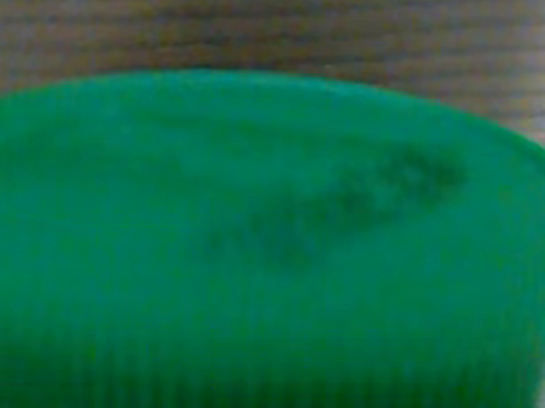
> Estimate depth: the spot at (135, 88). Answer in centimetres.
9.4 cm
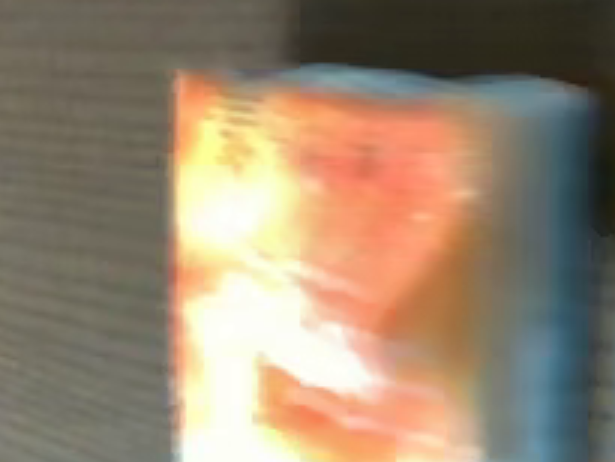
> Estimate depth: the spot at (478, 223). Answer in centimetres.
10.6 cm
